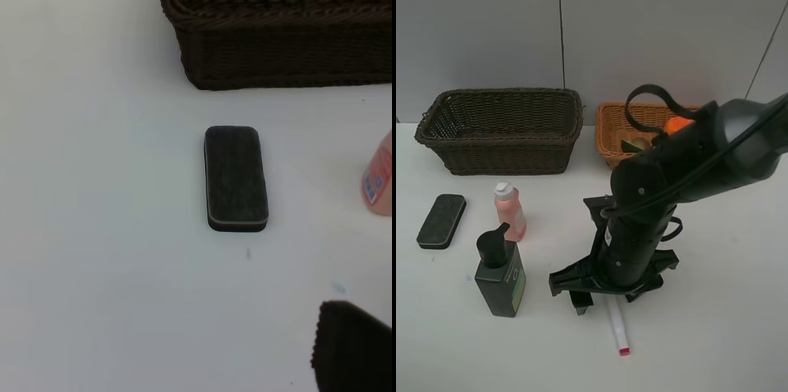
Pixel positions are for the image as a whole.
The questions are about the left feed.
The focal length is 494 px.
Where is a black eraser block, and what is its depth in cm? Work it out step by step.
Position in the image: (236, 179)
Endpoints: (206, 180), (263, 177)
Size in pixels = √((263 − 206)² + (180 − 177)²) = 57 px
Real size ≈ 5.1 cm
Distance from the camera = focal length × real size ÷ size in pixels = 494 × 5.1 ÷ 57 = 44.2 cm
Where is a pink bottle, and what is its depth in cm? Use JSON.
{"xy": [380, 175], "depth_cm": 40.8}
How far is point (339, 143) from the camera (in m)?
0.477
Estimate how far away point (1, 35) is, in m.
0.583
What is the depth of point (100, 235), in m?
0.427
